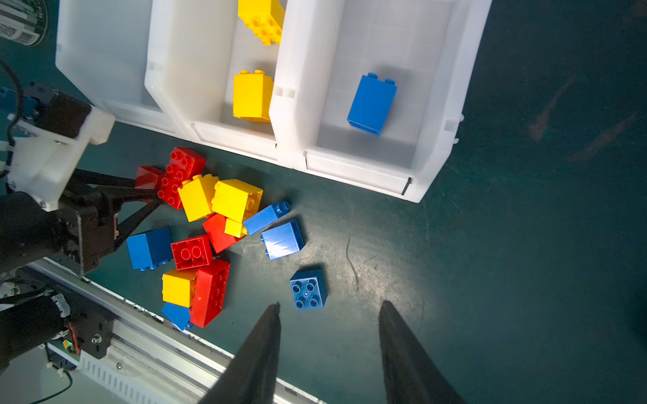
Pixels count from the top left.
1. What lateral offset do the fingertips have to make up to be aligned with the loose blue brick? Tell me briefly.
Roughly 1.5 cm left.
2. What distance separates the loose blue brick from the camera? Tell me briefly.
Estimated at 24.0 cm.
